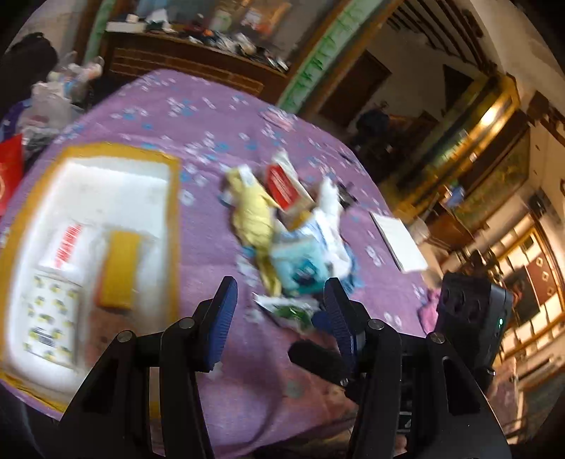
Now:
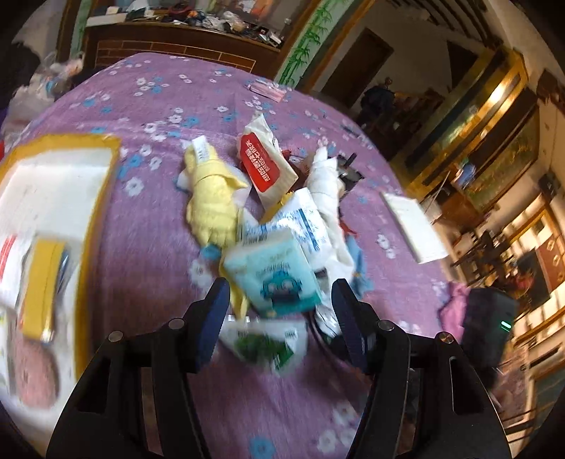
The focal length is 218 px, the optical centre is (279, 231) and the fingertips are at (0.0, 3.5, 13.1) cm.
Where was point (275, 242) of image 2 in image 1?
[305, 242]
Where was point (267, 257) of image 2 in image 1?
[300, 251]
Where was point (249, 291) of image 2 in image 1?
[283, 275]
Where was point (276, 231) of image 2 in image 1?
[304, 236]
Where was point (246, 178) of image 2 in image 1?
[271, 198]
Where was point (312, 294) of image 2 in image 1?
[323, 279]
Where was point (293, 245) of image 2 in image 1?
[316, 245]
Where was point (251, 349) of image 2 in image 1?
[284, 315]
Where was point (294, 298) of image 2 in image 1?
[312, 282]
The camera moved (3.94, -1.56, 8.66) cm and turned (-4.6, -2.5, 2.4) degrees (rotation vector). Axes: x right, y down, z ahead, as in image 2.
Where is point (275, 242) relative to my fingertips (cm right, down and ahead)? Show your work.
Match in image 1: (305, 242)
Lens distortion: small
Without the rotation = (305, 242) rotated by (4.6, 2.5, -2.4) degrees = (315, 223)
Disparity in x = 315 - 275 = 40 px
Pixels from centre = 315 - 279 = 36 px
Depth = (focal length * move right - pixels from centre * move ahead) / disparity = (218 * 3.94 - 36 * 8.66) / 40 = (858.92 - 311.76) / 40 = 547.16 / 40 = 13.7 cm
Right of the camera = (x - centre x) * depth / focal length = (275 - 279) * 13.7 / 218 = -0.3 cm
Down from the camera = (y - centre y) * depth / focal length = (242 - 231) * 13.7 / 218 = 0.7 cm
From the fingertips = (right, down, depth) - fingertips = (-0.3, 0.7, 13.7) - (0.0, 3.5, 13.1) = (-0.3, -2.8, 0.6) cm
Would closing now pinch that exact spot? no
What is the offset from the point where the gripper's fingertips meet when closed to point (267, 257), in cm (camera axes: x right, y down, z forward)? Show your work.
Match in image 1: (300, 251)
Lens distortion: small
Without the rotation = (300, 251) rotated by (4.6, 2.5, -2.4) degrees = (310, 232)
Disparity in x = 310 - 267 = 43 px
Pixels from centre = 310 - 279 = 31 px
Depth = (focal length * move right - pixels from centre * move ahead) / disparity = (218 * 3.94 - 31 * 8.66) / 43 = (858.92 - 268.46) / 43 = 590.46 / 43 = 13.7 cm
Right of the camera = (x - centre x) * depth / focal length = (267 - 279) * 13.7 / 218 = -0.8 cm
Down from the camera = (y - centre y) * depth / focal length = (257 - 231) * 13.7 / 218 = 1.6 cm
From the fingertips = (right, down, depth) - fingertips = (-0.8, 1.6, 13.7) - (0.0, 3.5, 13.1) = (-0.8, -1.9, 0.6) cm
Would closing now pinch that exact spot? maybe
